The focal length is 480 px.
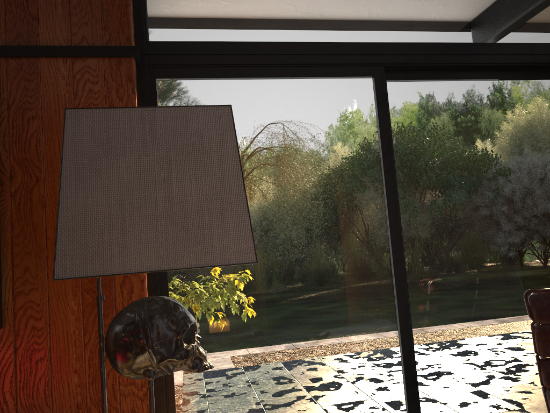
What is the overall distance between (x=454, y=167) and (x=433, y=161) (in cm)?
11

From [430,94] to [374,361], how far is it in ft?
4.17

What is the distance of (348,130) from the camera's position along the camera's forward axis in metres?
2.15

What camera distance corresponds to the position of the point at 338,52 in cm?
216

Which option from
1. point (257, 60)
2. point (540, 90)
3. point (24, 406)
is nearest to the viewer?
point (24, 406)

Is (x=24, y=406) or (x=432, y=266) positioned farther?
(x=432, y=266)

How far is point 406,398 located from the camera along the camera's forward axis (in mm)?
2071

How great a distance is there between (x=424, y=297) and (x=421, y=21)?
51.4 inches

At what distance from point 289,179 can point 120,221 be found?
4.48ft

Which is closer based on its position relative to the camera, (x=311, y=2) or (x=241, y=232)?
(x=241, y=232)

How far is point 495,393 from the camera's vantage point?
2.20 m

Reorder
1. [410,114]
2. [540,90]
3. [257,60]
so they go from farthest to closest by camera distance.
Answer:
[540,90]
[410,114]
[257,60]

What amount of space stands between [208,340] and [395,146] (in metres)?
1.21

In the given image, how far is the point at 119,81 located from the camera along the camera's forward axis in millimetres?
1906

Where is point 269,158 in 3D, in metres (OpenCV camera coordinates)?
(-0.02, -0.21, 2.07)

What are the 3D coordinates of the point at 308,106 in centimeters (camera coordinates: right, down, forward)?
(15, -45, 213)

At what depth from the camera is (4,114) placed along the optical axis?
71.4 inches

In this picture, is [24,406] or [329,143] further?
[329,143]

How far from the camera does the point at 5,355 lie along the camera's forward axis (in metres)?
1.73

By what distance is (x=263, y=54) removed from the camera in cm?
209

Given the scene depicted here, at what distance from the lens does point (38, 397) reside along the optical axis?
174 centimetres

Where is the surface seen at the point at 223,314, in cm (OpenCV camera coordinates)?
(-21, 44, 196)

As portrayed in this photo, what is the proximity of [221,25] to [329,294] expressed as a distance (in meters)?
1.27
